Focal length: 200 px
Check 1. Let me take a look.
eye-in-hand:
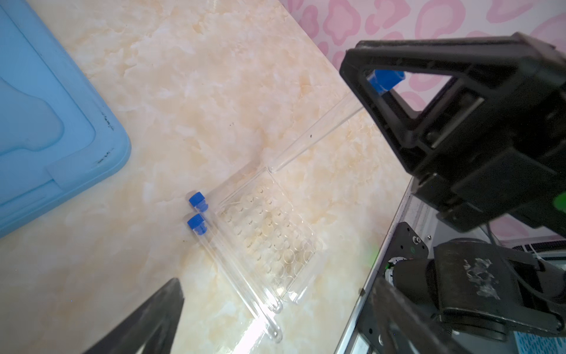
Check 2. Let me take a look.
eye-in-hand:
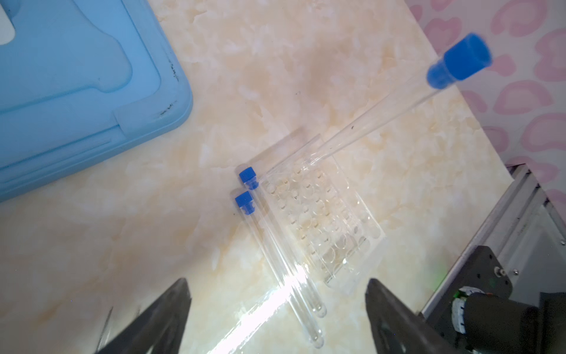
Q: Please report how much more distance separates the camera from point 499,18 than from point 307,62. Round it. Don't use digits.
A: Six centimetres.
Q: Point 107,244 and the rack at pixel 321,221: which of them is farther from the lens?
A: The rack at pixel 321,221.
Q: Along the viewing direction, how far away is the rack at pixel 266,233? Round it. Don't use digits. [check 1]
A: Twenty-six centimetres.
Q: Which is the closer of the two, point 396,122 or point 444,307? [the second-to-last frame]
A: Point 396,122.
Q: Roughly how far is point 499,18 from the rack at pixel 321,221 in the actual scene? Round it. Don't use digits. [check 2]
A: Forty-four centimetres.
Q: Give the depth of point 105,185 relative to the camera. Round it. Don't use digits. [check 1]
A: Twenty-one centimetres.
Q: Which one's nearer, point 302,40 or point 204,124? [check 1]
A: Point 204,124.
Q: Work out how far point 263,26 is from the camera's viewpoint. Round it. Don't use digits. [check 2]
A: Twenty-six centimetres.
